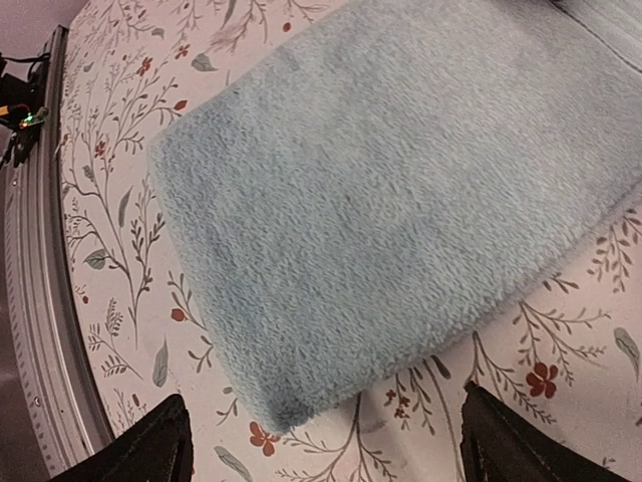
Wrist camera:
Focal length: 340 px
How far back from the lens is the surface at (x=559, y=340) in inches? Leave out the unit.
4.1
The surface at (x=426, y=205) vs the surface at (x=91, y=177): is the first one nearer the camera? Answer yes or no.
yes
Please compute the straight-line distance between the surface at (x=501, y=251) and the surface at (x=46, y=312). In inches, please. Leave out the unit.
13.4
Let me know the depth of the surface at (x=501, y=251). In inches, please. Leave out the unit.
4.1
Can you tell how far the surface at (x=46, y=312) is from the camera in inches? Leave out the unit.
9.2
Check which of the surface at (x=244, y=60) and the surface at (x=474, y=355) is farther from the camera.
surface at (x=244, y=60)
